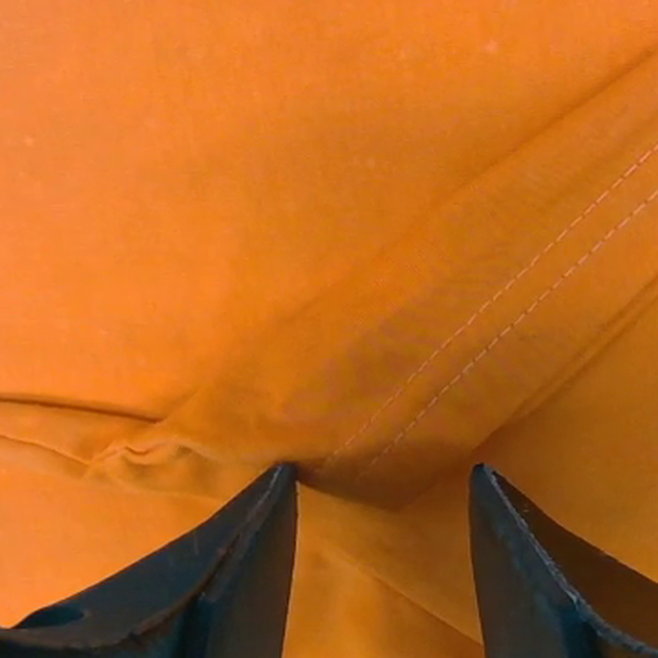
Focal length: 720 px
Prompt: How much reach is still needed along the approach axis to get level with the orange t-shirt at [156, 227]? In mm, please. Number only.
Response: 56

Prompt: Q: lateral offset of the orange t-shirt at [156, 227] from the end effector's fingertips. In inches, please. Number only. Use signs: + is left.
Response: +2.1

